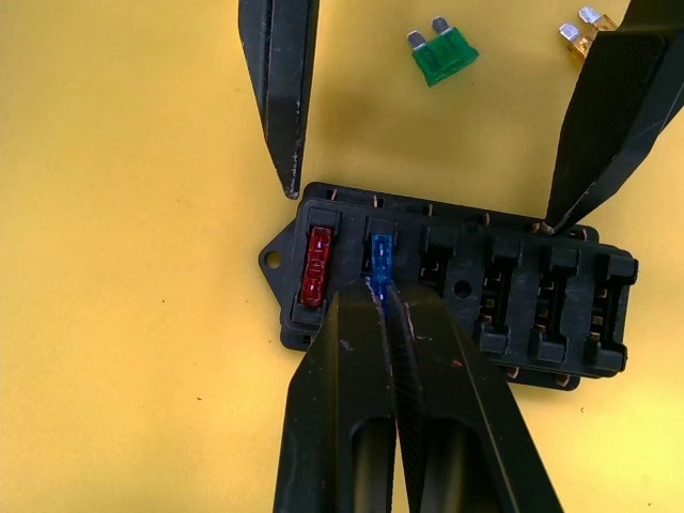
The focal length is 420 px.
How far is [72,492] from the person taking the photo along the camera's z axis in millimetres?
118

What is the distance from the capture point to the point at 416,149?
5.32 inches

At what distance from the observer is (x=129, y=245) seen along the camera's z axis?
12.3 centimetres

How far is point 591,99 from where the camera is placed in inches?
4.32

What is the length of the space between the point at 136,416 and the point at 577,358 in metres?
0.124

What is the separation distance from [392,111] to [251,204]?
0.054m

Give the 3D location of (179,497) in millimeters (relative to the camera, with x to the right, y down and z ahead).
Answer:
(-46, 70, 121)

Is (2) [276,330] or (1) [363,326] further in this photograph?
(2) [276,330]

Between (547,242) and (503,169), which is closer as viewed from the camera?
(547,242)

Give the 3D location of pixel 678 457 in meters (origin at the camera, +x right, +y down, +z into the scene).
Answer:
(0.115, 0.068, 0.139)

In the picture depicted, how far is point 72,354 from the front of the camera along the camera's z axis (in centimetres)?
12.0

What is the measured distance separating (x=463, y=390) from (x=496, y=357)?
52mm

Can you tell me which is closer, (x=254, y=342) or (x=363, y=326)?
(x=363, y=326)

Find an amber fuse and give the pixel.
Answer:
[581,44]

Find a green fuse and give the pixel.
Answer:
(444, 51)

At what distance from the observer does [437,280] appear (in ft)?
0.357

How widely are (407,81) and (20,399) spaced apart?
0.493 ft

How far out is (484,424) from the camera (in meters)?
0.059

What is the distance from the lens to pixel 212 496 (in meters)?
0.122
